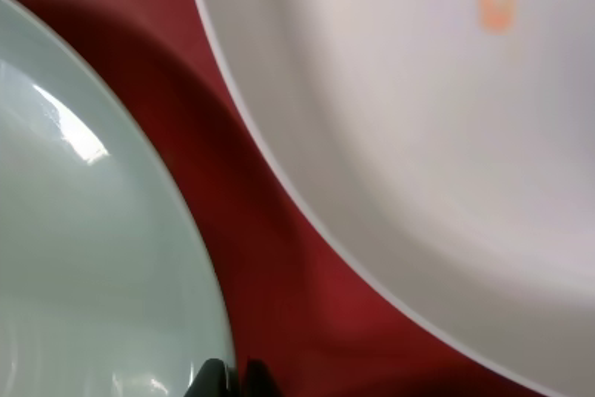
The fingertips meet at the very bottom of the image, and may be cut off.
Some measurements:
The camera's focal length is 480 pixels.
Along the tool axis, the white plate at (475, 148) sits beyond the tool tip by 0.6 inches.
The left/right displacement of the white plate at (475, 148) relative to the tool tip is 1.8 inches to the right.
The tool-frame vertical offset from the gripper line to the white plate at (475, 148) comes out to 1.7 inches up.
